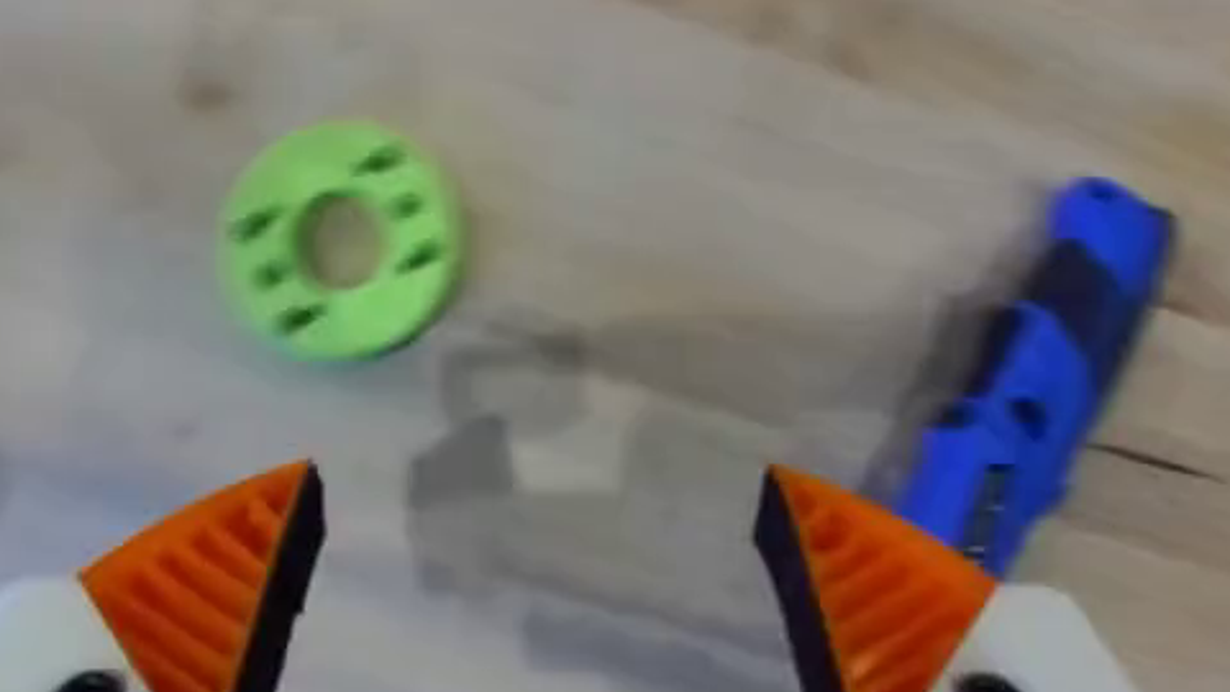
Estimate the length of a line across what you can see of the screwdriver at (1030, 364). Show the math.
Actual span ≈ 4.7 cm
Endpoints: (986, 339), (1103, 406)
Span in the image = √((1103 - 986)² + (406 - 339)²) = 135 px
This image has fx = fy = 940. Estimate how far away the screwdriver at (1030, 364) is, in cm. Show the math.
Depth = focal length · actual span / span in the image = 940 · 4.7 / 135 = 32.7 cm
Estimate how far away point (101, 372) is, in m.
0.382
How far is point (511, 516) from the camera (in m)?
0.384
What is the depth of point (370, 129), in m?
0.353
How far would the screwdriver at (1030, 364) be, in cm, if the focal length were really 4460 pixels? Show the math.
Depth = focal length · actual span / span in the image = 4460 · 4.7 / 135 = 155.3 cm
